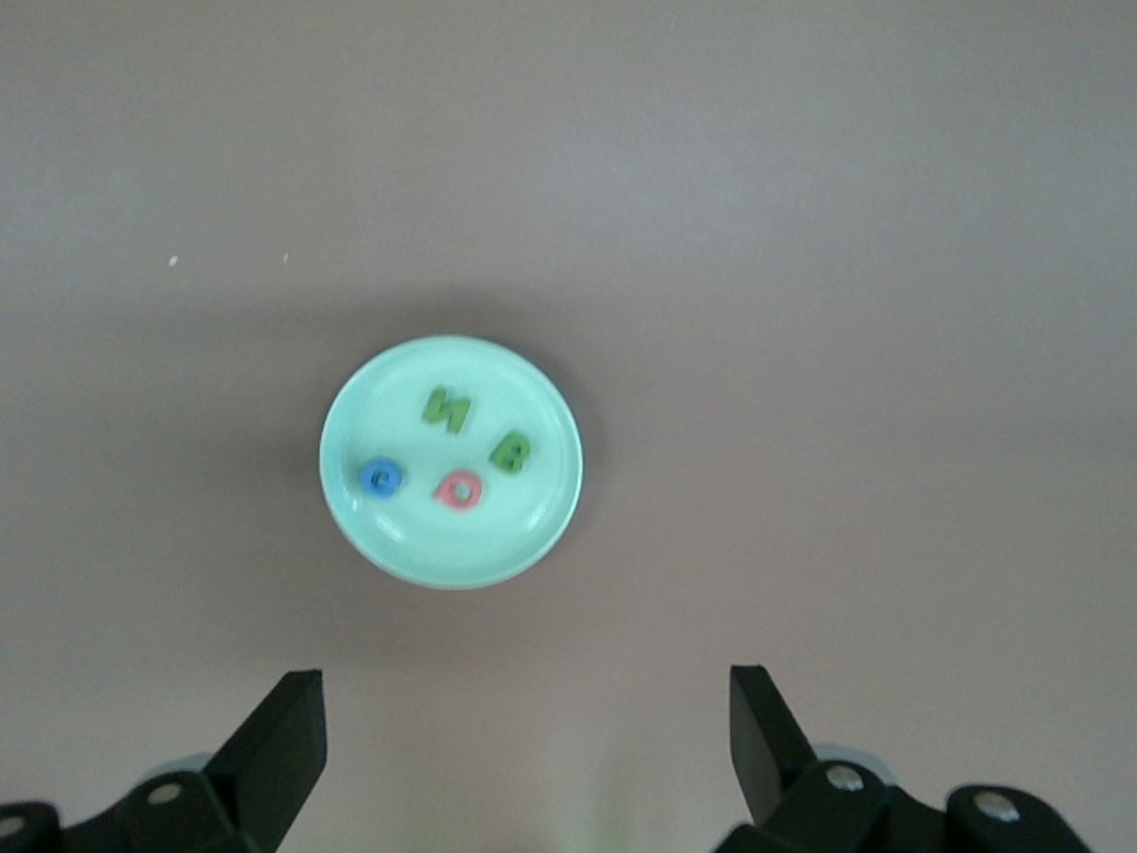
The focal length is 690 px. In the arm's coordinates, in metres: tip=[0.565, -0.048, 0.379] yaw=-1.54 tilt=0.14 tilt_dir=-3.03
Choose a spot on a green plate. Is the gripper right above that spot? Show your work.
Green plate: pixel (452, 461)
Where the gripper would land: (547, 387)
Offset right in the picture ≈ -0.077 m
Offset up in the picture ≈ -0.061 m
Picture right, in the arm's axes = (cos(yaw), sin(yaw)) = (cos(-1.54), sin(-1.54)) = (0.031, -1.000)
Picture up, in the arm's axes = (-sin(yaw), cos(yaw)) = (1.000, 0.031)
Move = offset right · picture right + offset up · picture up = -0.077 · (0.031, -1.000) + (-0.061) · (1.000, 0.031) = (-0.063, 0.075) m
Target = tip + move = (0.565, -0.048) + (-0.063, 0.075) = (0.502, 0.027) m
Distance to move = √((-0.063)² + 0.075²) = 0.098 m
Lined up (within 0.02 m)? 0.098 ≥ 0.02, so no
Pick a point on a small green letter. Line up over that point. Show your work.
Small green letter: pixel (439, 409)
Where the gripper would land: (547, 387)
Offset right in the picture ≈ -0.084 m
Offset up in the picture ≈ -0.018 m
Picture right, in the arm's axes = (cos(yaw), sin(yaw)) = (cos(-1.54), sin(-1.54)) = (0.031, -1.000)
Picture up, in the arm's axes = (-sin(yaw), cos(yaw)) = (1.000, 0.031)
Move = offset right · picture right + offset up · picture up = -0.084 · (0.031, -1.000) + (-0.018) · (1.000, 0.031) = (-0.021, 0.083) m
Target = tip + move = (0.565, -0.048) + (-0.021, 0.083) = (0.544, 0.035) m
Distance to move = √((-0.021)² + 0.083²) = 0.086 m
Already lined up (within 0.02 m)? 0.086 ≥ 0.02, so no
